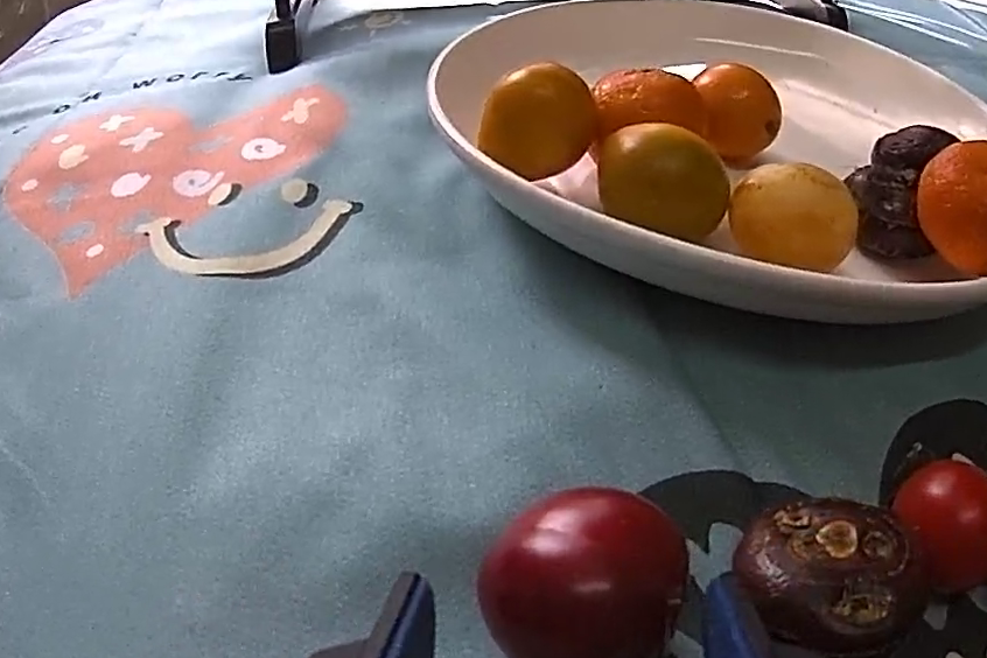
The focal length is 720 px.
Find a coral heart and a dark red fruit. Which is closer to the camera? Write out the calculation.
Coral heart: at (163, 183), depth ≈ 23.9 cm
Dark red fruit: at (586, 592), depth ≈ 11.8 cm
Comparison: 11.8 < 23.9
Answer: dark red fruit
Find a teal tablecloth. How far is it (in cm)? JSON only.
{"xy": [98, 483], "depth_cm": 15.3}
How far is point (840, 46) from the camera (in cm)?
32.8
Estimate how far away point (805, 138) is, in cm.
28.9
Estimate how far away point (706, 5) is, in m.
0.338
